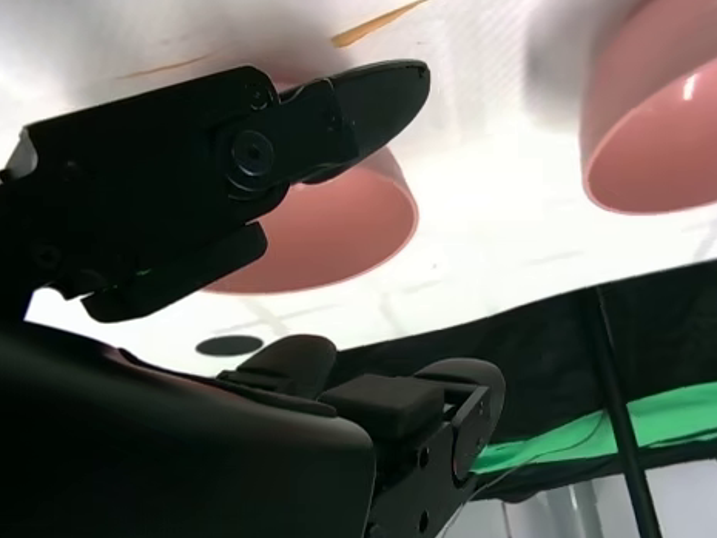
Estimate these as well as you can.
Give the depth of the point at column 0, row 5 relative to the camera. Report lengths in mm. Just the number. 202
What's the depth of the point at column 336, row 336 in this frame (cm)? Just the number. 56.2
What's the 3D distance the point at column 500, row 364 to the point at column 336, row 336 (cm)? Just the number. 36.5
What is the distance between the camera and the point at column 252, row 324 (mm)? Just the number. 500
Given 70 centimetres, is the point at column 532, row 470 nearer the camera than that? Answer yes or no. no
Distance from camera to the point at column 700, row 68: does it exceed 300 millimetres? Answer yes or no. no
